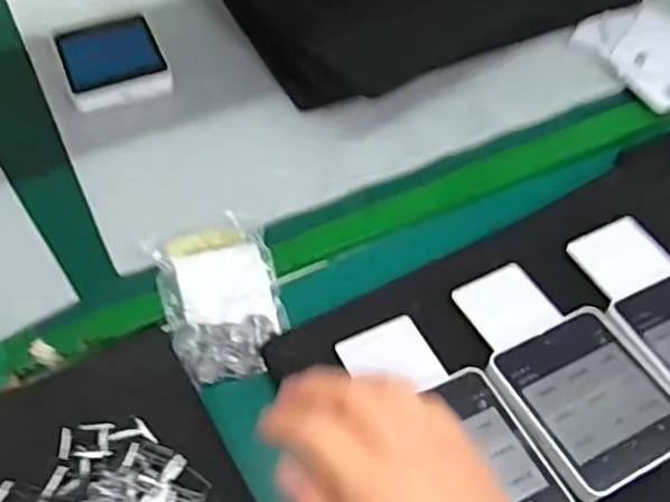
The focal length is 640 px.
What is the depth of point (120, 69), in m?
0.535
